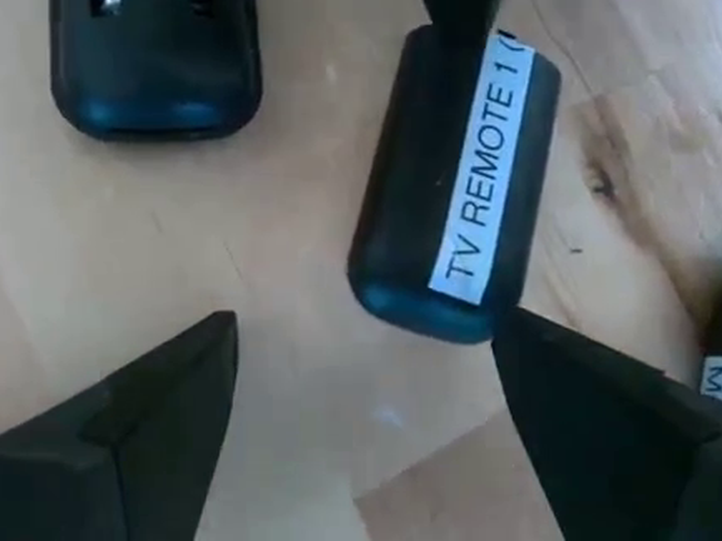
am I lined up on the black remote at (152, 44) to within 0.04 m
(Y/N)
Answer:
N
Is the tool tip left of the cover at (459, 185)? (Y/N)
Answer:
Y
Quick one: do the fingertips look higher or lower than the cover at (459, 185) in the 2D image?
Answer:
In the 2D image, the fingertips appear lower than the cover at (459, 185).
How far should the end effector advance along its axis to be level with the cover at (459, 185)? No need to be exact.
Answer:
Projected onto the approach axis, the distance from the fingertips to the cover at (459, 185) comes to 0.02 m.
